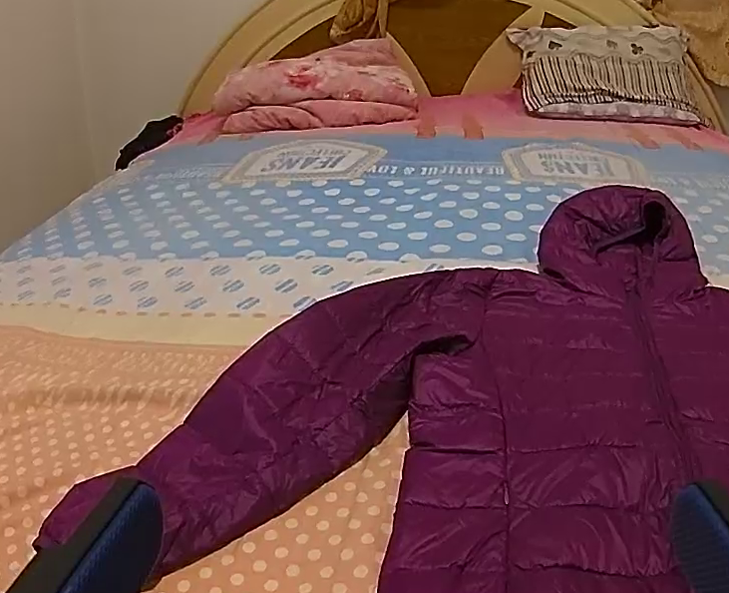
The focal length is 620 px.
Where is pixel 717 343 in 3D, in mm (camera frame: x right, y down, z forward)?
(380, 51, 590)

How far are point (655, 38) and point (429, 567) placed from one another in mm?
1898

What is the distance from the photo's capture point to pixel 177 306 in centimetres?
77.4

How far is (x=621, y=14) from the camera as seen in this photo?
177.2cm

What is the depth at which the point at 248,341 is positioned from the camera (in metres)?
0.689

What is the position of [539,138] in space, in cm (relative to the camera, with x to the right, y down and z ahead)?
(43.3, -39.8, 147.4)

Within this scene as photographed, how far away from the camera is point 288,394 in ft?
1.764

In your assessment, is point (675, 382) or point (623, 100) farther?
point (623, 100)

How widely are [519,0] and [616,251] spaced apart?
4.532 feet

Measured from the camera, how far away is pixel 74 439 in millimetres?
543

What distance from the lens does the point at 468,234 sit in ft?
3.026

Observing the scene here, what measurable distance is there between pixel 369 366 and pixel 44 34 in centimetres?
216.1

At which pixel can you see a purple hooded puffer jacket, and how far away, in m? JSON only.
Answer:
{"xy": [639, 466], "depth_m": 0.434}

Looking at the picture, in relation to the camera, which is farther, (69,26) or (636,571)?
(69,26)

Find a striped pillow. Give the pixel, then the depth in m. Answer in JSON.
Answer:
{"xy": [609, 82], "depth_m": 1.675}

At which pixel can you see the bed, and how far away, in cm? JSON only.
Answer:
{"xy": [11, 416], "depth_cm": 57.4}

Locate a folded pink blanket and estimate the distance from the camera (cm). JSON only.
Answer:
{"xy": [320, 92], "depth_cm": 164.0}

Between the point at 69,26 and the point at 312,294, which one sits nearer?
the point at 312,294

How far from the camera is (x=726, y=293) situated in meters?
0.688

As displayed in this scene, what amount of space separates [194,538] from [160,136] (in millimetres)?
1916

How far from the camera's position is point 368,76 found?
65.57 inches
